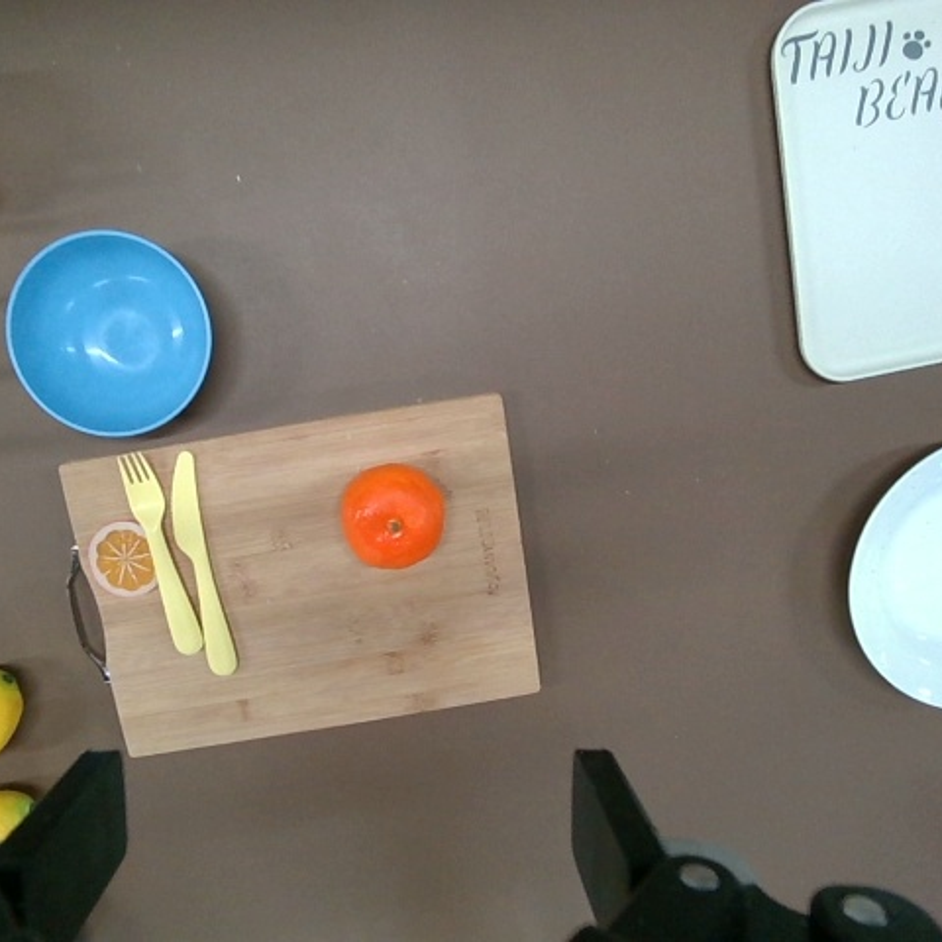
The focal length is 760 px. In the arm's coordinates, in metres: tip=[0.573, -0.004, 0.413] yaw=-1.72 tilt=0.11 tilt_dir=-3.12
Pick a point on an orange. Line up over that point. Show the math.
Orange: at (389, 505)
Going straight down, the gripper lands at: (373, 454)
Gap right in the image ≈ 0.011 m
Gap up in the image ≈ -0.024 m
Image right, in the arm's axes = (cos(yaw), sin(yaw)) = (cos(-1.72), sin(-1.72)) = (-0.149, -0.989)
Image up, in the arm's axes = (-sin(yaw), cos(yaw)) = (0.989, -0.149)
Move = gap right × image right + gap up × image up = 0.011 × (-0.149, -0.989) + (-0.024) × (0.989, -0.149) = (-0.025, -0.007) m
New position = tip + move = (0.573, -0.004) + (-0.025, -0.007) = (0.548, -0.011) m
Length of the move = √((-0.025)² + (-0.007)²) = 0.026 m
Lined up before the move (within 0.02 m)? 0.026 ≥ 0.02, so no
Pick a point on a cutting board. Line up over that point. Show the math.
Cutting board: at (342, 638)
Going straight down, the gripper lands at: (373, 454)
Gap right in the image ≈ -0.026 m
Gap up in the image ≈ -0.141 m
Image right, in the arm's axes = (cos(yaw), sin(yaw)) = (cos(-1.72), sin(-1.72)) = (-0.149, -0.989)
Image up, in the arm's axes = (-sin(yaw), cos(yaw)) = (0.989, -0.149)
Move = gap right × image right + gap up × image up = -0.026 × (-0.149, -0.989) + (-0.141) × (0.989, -0.149) = (-0.136, 0.047) m
New position = tip + move = (0.573, -0.004) + (-0.136, 0.047) = (0.437, 0.043) m
Length of the move = √((-0.136)² + 0.047²) = 0.144 m
Lined up before the move (within 0.02 m)? 0.144 ≥ 0.02, so no
